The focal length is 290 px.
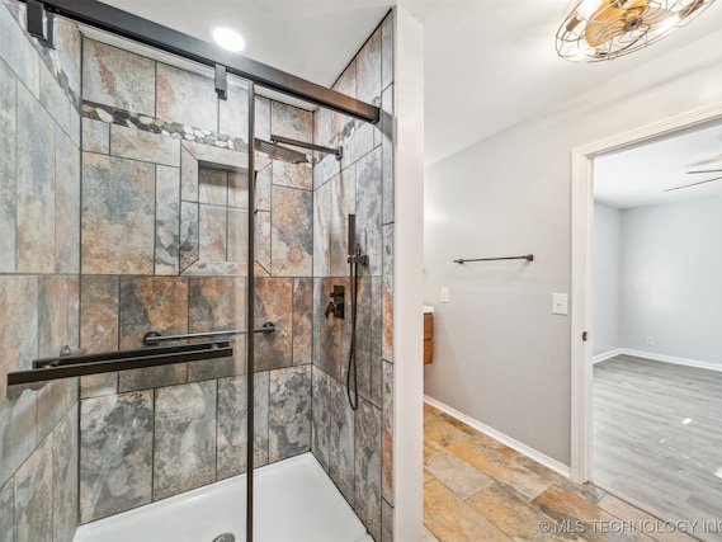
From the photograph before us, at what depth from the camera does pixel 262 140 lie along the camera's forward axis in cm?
175

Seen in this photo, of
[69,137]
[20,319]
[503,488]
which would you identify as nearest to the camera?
[20,319]

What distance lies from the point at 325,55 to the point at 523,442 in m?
2.88

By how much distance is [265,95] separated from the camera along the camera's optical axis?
183 cm

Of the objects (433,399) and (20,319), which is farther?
(433,399)

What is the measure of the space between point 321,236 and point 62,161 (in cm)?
123

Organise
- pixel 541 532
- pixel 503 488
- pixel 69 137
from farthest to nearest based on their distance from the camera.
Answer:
pixel 503 488 → pixel 541 532 → pixel 69 137

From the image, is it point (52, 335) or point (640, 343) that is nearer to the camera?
point (52, 335)

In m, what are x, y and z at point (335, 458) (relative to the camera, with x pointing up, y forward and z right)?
(-1.13, 1.76, -0.15)

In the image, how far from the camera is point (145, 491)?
152cm

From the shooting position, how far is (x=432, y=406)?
9.58 feet

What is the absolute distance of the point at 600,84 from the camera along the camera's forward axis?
5.85ft

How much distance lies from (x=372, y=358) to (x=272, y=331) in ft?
2.63

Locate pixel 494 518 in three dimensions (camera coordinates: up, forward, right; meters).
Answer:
(-1.32, 1.55, 0.72)

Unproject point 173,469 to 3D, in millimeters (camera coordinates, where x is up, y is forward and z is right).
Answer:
(-1058, 1571, -1001)

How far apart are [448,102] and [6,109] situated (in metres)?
2.13

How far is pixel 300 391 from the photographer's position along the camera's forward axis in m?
2.04

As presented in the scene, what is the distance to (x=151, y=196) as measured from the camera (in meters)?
1.38

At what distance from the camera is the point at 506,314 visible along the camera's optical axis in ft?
7.51

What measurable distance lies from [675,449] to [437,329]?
193 cm

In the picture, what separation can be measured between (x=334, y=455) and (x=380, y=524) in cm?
49

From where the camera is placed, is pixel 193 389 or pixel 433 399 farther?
pixel 433 399

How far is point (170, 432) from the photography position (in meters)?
1.55
